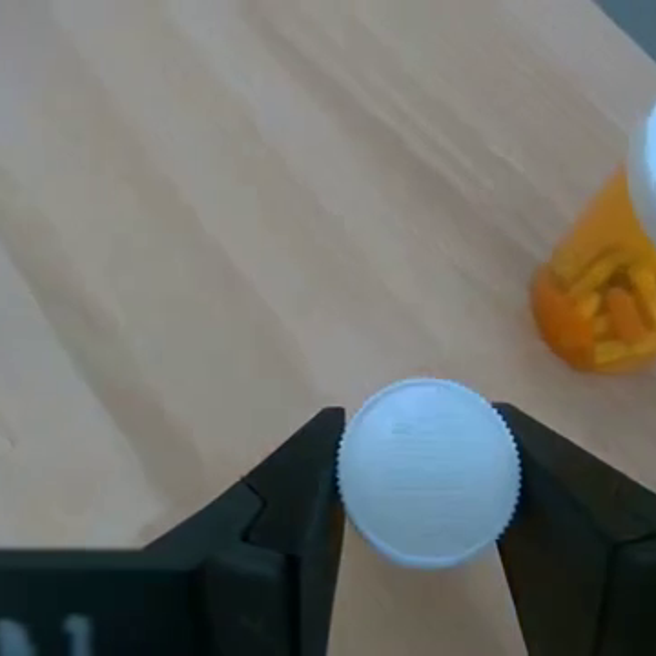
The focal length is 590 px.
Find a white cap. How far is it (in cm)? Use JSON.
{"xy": [427, 465], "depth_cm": 8.0}
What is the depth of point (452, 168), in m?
0.170
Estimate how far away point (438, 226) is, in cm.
16.4
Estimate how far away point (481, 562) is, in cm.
13.6
